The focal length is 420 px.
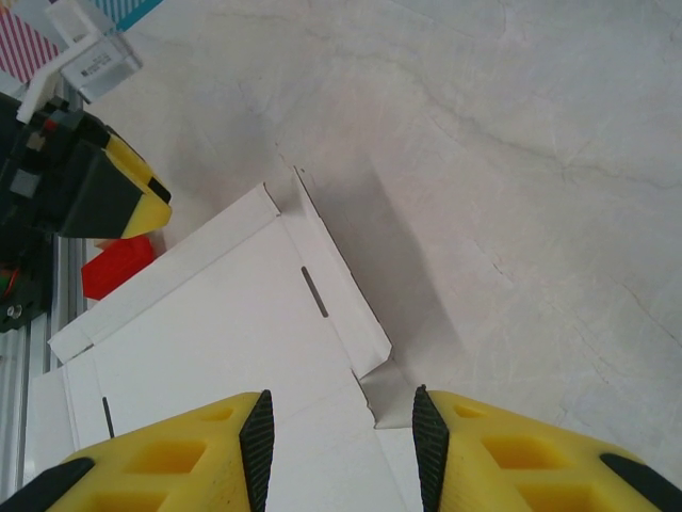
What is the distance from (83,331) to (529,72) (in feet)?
1.288

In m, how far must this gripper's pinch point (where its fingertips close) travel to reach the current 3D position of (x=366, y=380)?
0.165

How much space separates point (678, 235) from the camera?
0.209 meters

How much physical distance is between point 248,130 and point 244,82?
2.40 inches

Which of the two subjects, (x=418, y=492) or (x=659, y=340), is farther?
(x=418, y=492)

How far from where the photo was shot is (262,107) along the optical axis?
0.376 metres

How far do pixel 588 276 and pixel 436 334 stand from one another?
0.086 meters

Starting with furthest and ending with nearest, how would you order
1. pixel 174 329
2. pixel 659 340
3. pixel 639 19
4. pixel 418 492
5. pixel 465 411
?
pixel 174 329
pixel 639 19
pixel 418 492
pixel 659 340
pixel 465 411

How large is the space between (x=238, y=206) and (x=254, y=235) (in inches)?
1.01

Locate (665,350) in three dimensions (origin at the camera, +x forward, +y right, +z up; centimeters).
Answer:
(19.6, 15.5, -4.4)

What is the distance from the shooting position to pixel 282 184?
0.334 metres

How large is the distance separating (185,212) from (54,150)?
5.11 inches

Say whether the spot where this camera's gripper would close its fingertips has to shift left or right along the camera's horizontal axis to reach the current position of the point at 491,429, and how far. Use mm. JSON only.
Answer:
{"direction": "right", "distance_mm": 25}

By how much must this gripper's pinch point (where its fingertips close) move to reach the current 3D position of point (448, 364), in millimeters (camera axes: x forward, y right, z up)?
(142, 62, -25)

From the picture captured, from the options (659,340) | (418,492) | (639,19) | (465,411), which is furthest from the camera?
(639,19)

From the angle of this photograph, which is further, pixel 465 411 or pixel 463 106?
pixel 463 106

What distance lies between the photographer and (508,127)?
0.268 meters

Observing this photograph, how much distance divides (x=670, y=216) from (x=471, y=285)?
4.14 inches

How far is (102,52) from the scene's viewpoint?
9.73 inches

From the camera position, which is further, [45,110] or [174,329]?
[174,329]

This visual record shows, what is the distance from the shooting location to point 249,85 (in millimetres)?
396

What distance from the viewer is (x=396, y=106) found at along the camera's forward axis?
312mm

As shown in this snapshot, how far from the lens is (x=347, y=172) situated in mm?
311

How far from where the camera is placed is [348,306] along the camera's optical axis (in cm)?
27.3

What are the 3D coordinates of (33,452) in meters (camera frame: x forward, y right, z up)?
(0.340, -0.248, -0.160)

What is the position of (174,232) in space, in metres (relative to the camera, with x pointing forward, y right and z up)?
(0.370, -0.143, 0.023)

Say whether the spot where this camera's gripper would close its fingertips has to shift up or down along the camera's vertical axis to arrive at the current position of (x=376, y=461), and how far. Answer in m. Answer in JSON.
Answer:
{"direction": "down", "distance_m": 0.079}
